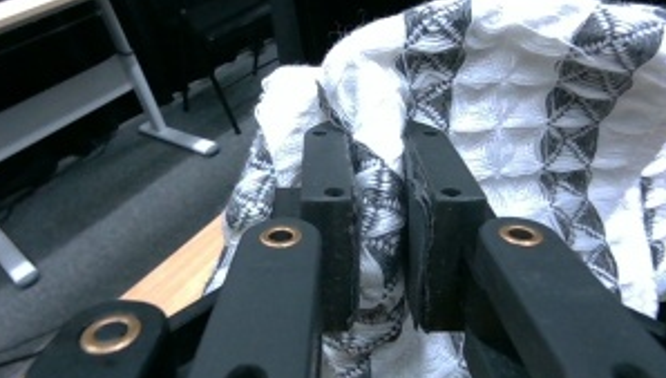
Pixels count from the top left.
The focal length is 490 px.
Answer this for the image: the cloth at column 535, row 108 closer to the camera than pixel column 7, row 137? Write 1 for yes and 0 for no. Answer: 1
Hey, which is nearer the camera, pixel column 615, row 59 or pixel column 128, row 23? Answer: pixel column 615, row 59
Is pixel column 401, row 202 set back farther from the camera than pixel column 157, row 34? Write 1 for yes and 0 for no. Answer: 0
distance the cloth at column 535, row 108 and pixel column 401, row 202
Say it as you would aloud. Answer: four centimetres
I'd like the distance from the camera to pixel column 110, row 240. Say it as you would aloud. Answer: one hundred sixty-one centimetres
